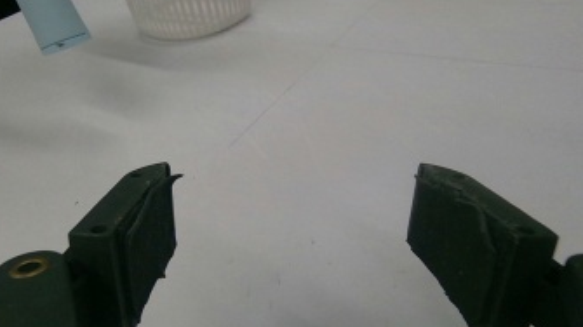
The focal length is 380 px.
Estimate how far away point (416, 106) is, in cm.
21.8
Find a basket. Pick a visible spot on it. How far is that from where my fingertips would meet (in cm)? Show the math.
Where the fingertips would meet: at (292, 201), depth ≈ 11.2 cm
Basket: at (185, 2), depth ≈ 32.8 cm
Forward = object depth - fingertip depth = 32.8 - 11.2 = 21.6 cm
Right of the fingertips ≈ -7.6 cm
Down from the fingertips ≈ -16.0 cm
Distance = √(forward² + right² + down²) = √(21.6² + (-7.6)² + (-16.0)²) = 27.9 cm
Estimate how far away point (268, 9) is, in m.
0.377
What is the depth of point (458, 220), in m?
0.082
